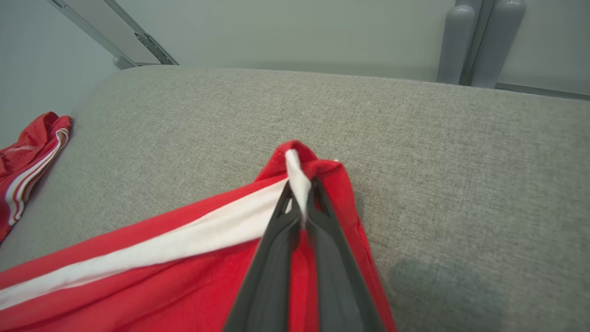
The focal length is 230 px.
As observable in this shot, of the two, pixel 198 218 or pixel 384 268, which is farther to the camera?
pixel 198 218

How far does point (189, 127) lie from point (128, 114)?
0.122 meters

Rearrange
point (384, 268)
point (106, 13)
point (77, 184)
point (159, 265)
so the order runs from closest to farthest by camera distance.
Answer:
1. point (384, 268)
2. point (159, 265)
3. point (77, 184)
4. point (106, 13)

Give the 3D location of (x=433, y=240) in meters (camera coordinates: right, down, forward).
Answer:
(0.063, 0.035, 0.102)

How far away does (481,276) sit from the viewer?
0.090 metres

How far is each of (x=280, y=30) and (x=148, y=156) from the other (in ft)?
1.400

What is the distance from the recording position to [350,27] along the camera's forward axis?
42.0cm

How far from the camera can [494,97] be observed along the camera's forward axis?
131 mm

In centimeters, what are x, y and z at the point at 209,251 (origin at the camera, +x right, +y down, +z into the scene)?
(-4.9, 5.0, 13.1)

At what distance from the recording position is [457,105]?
0.450 feet

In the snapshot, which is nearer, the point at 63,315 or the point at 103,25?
the point at 63,315

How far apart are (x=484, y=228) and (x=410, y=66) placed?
1.403ft

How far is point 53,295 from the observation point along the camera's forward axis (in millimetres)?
146

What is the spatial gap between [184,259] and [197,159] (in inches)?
3.08

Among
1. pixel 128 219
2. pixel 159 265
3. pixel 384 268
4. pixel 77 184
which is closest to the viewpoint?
pixel 384 268

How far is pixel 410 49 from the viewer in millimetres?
406

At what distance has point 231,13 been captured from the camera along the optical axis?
1.714 ft

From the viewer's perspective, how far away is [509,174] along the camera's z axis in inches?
4.16

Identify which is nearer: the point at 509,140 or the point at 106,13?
the point at 509,140

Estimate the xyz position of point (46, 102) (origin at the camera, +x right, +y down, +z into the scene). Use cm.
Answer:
(-75.0, -18.8, 65.0)

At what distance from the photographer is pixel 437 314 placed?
0.295ft

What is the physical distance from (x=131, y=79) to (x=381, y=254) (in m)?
0.393

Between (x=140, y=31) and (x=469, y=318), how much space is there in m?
1.063
